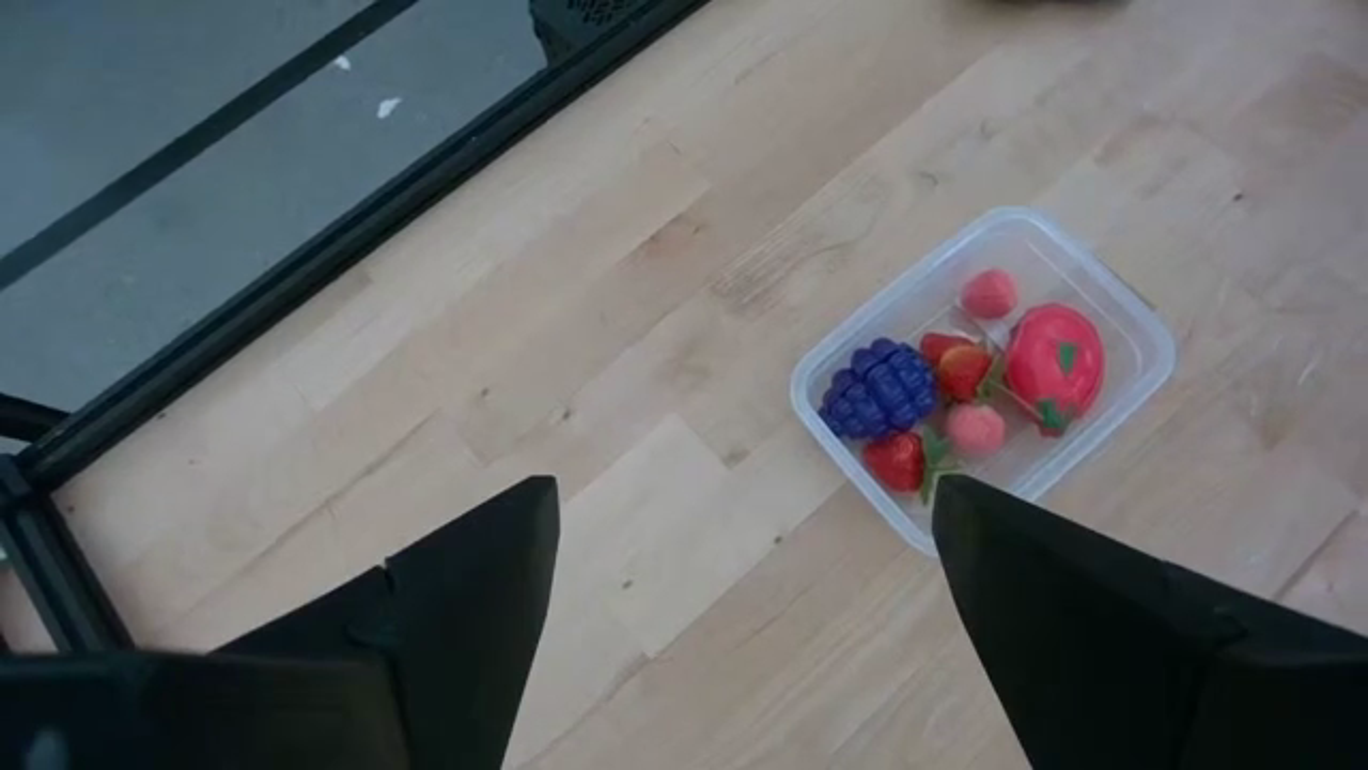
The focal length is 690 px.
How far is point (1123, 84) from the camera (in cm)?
44.5
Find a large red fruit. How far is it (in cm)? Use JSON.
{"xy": [1056, 356], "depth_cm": 34.6}
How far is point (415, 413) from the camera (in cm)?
40.6
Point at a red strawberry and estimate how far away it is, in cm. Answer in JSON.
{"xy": [967, 362], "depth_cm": 35.3}
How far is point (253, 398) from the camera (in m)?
0.413
